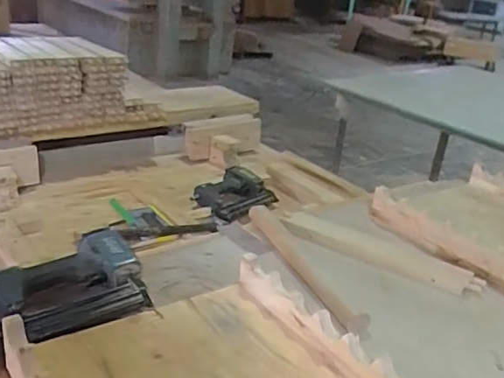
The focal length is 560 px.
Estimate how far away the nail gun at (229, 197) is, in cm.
145.6
